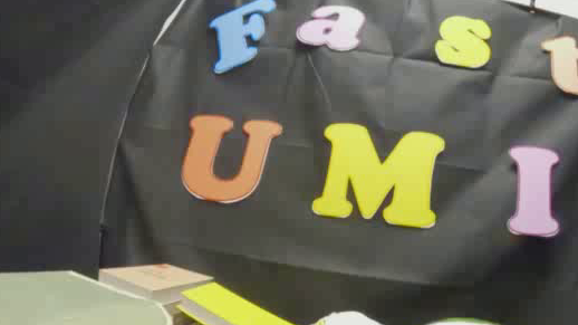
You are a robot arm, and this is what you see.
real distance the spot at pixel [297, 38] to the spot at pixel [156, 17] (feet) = 2
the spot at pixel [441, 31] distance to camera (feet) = 4
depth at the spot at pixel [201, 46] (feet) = 5
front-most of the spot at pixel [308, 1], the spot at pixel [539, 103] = spot at pixel [539, 103]
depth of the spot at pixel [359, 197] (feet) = 3
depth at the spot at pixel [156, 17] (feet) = 4
